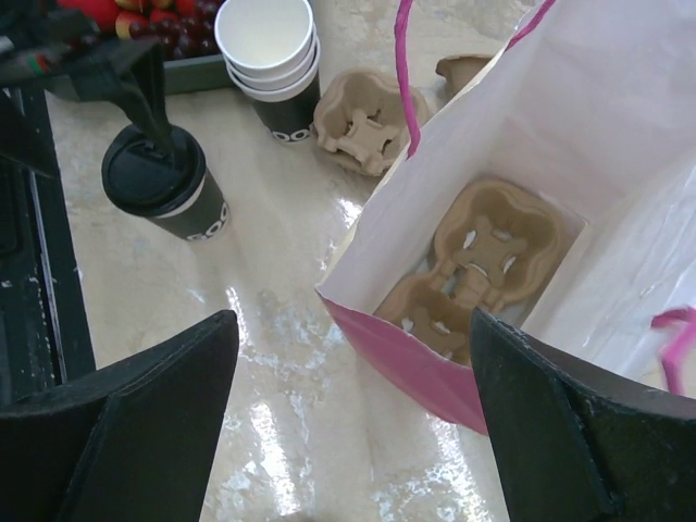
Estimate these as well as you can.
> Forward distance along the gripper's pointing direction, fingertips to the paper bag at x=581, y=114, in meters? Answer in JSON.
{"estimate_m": 0.178}
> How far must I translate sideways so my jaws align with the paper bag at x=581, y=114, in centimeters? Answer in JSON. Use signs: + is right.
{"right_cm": 15.1}
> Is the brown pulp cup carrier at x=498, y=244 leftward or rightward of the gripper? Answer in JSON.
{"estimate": "right"}
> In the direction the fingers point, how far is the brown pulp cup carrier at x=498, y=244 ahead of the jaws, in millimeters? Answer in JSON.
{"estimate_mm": 217}
